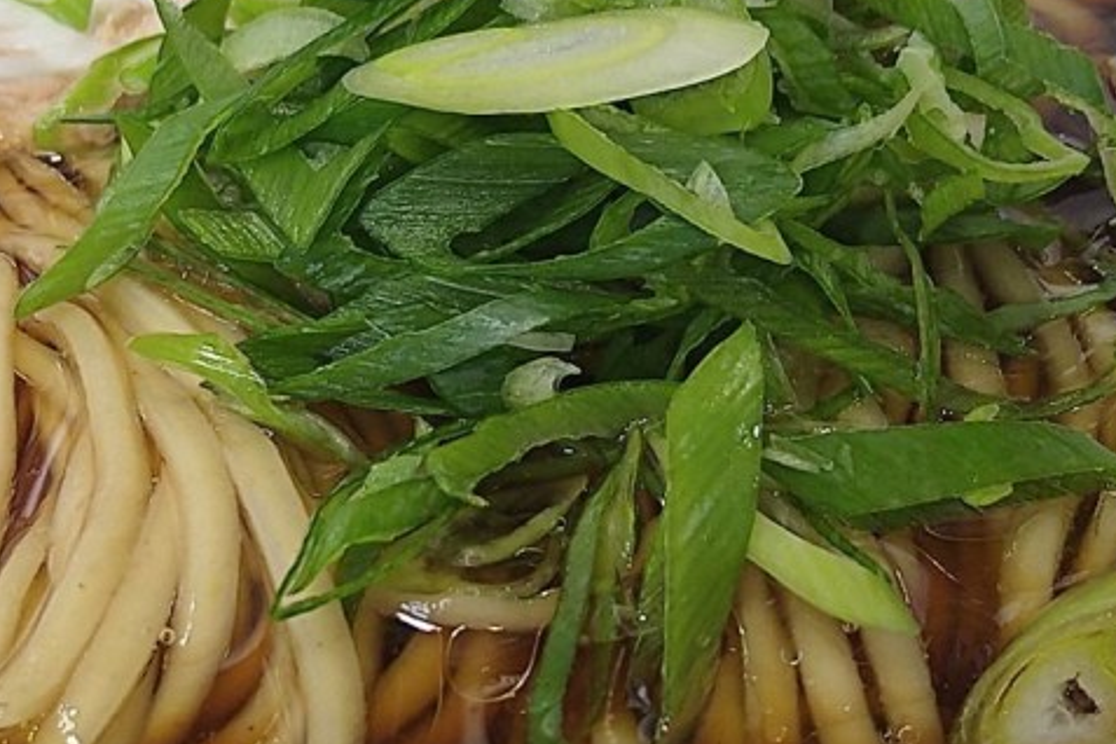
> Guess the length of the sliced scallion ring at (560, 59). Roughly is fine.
around 28 millimetres
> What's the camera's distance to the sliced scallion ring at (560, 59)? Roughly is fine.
around 213 millimetres
